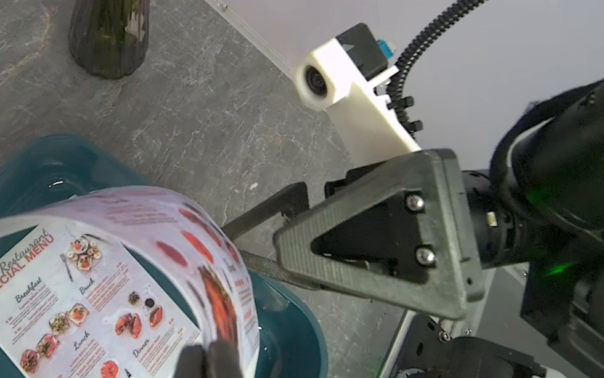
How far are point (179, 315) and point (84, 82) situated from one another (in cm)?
29.5

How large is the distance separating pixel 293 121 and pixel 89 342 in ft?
1.277

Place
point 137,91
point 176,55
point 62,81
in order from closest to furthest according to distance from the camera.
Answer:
point 62,81 < point 137,91 < point 176,55

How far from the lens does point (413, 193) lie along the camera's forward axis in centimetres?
18.0

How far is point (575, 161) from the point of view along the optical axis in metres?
0.199

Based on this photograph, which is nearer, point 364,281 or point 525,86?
point 364,281

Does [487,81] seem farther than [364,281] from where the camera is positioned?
Yes

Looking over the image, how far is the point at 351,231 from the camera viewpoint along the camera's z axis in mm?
189

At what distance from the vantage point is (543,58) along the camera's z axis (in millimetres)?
565

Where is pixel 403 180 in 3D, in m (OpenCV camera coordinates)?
(0.037, -0.004, 0.178)

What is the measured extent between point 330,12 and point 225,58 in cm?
16.6

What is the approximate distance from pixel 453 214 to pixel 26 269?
385 mm

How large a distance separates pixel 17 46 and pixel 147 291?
337 mm

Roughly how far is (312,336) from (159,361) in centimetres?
15.2

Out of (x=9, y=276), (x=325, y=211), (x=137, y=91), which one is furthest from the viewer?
(x=137, y=91)

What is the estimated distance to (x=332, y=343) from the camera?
0.527 m

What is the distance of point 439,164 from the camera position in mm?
177

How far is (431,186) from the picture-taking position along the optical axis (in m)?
0.177

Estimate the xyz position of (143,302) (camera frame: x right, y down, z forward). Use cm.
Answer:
(-16.6, 11.1, 42.4)

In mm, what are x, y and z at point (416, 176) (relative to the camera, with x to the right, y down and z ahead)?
(41, -6, 177)

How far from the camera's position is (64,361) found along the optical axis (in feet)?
1.207

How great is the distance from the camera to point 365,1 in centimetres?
59.4

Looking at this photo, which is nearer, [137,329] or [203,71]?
[137,329]
